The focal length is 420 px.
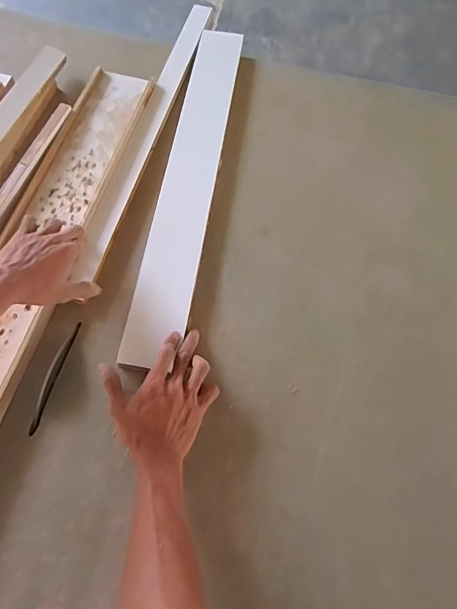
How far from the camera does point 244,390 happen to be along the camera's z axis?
577mm

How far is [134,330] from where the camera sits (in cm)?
57.8

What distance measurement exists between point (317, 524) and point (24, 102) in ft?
2.574

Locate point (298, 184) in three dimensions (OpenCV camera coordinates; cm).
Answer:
(11.5, -20.2, 71.5)

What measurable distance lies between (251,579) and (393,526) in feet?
0.592

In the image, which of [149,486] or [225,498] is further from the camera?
[225,498]

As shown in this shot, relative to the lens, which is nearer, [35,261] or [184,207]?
[35,261]

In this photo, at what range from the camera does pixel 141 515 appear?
43.6 centimetres

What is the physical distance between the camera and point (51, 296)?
0.508 meters

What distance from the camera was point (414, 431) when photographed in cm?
58.0

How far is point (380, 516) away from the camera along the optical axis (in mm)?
536

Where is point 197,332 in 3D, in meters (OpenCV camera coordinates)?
(-0.045, 0.038, 0.583)

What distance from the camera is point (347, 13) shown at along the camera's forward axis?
2011 millimetres

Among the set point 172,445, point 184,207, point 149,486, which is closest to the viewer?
point 149,486

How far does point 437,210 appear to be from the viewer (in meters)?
0.709

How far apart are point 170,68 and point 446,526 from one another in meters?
0.827

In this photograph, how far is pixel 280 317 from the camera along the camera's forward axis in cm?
63.1

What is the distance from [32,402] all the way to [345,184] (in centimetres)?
59.2

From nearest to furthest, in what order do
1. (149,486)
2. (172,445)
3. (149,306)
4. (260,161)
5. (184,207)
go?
(149,486), (172,445), (149,306), (184,207), (260,161)

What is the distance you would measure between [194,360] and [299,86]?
578mm

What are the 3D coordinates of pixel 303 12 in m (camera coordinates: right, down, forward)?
(0.359, -1.418, 2.028)

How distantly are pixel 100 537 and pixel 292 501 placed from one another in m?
0.233

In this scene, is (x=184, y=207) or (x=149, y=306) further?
(x=184, y=207)
